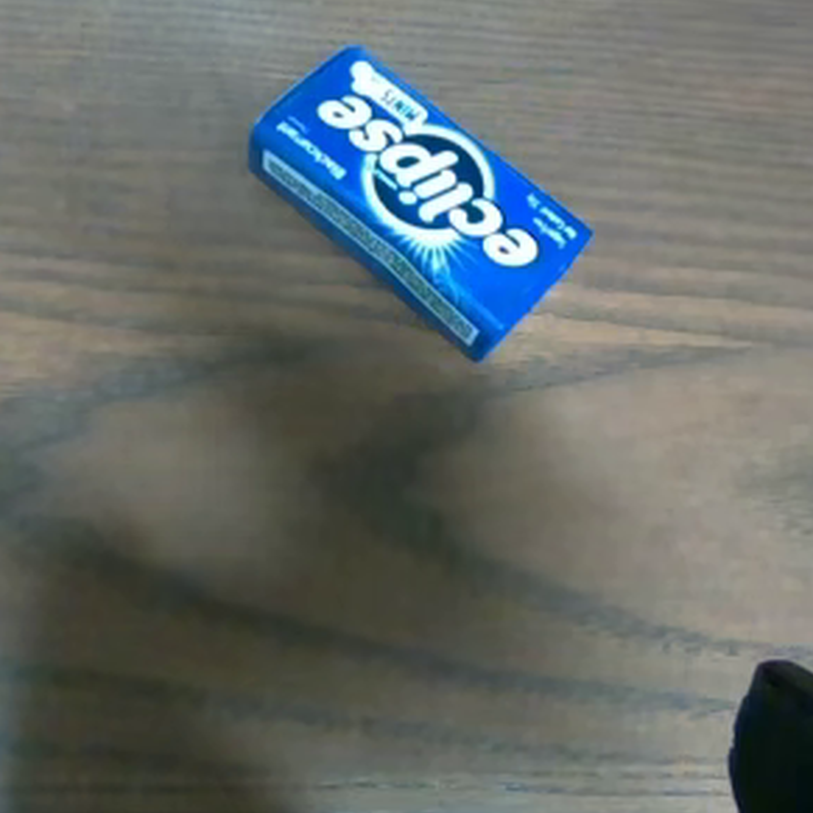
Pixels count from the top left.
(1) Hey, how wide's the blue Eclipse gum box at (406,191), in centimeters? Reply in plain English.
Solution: The blue Eclipse gum box at (406,191) is approximately 3.9 centimetres in width.
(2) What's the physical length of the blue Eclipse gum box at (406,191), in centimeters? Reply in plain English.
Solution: The longest visible dimension of the blue Eclipse gum box at (406,191) is 7.7 centimetres.
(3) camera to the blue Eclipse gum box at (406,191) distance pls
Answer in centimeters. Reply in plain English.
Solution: The estimated depth of the blue Eclipse gum box at (406,191) from the camera is 20.9 centimetres.
